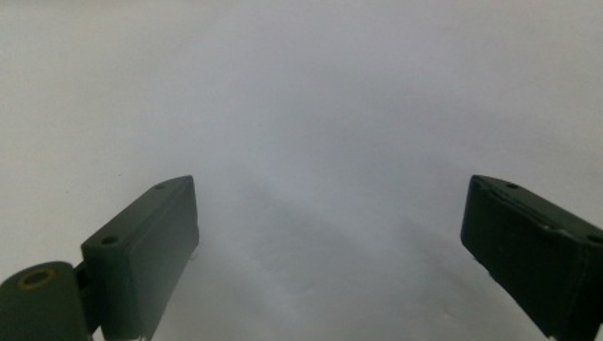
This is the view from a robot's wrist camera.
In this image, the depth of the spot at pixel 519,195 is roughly 0.078 meters.
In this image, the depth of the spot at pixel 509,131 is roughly 0.142 meters.
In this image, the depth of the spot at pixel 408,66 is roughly 0.163 meters.
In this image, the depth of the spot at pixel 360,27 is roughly 0.178 meters.
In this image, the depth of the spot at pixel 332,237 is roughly 0.121 meters.
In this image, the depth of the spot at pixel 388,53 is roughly 0.168 meters.
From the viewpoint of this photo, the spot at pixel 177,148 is 0.146 meters away.
